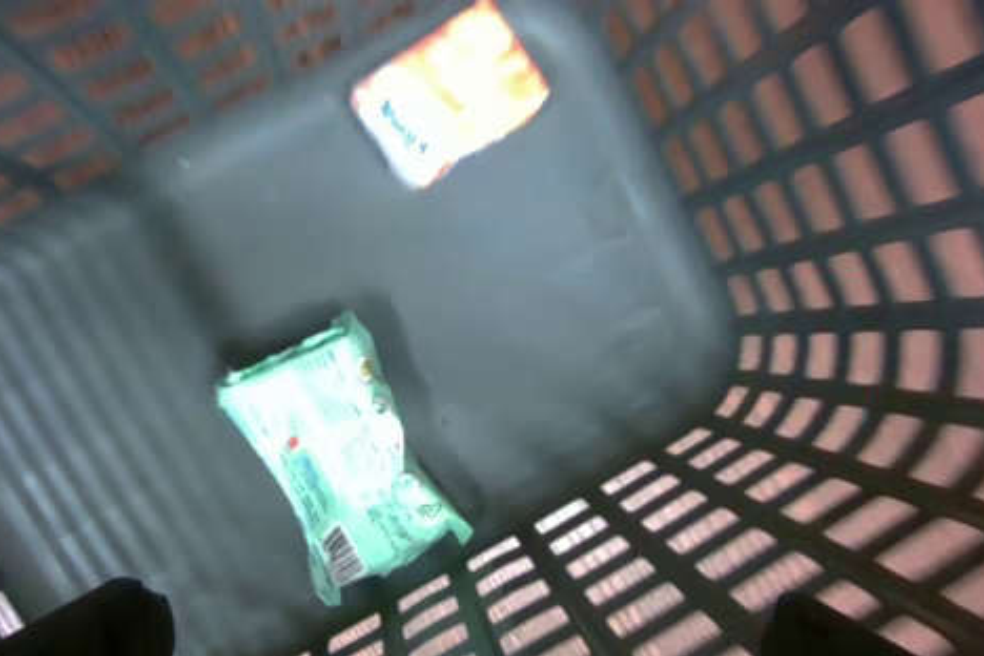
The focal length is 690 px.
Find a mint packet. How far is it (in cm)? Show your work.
Location: (312, 406)
Edge pixels: (284, 490), (401, 428)
Span in the image = √((401 − 284)² + (490 − 428)²) = 132 px
True span ≈ 5.7 cm
Distance from the camera = focal length × true span ÷ span in the image = 690 × 5.7 ÷ 132 = 29.8 cm
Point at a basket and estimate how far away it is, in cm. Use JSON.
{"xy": [802, 314], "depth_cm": 28.6}
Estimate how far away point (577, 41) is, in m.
0.320
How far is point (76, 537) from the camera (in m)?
0.318
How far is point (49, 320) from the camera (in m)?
0.310
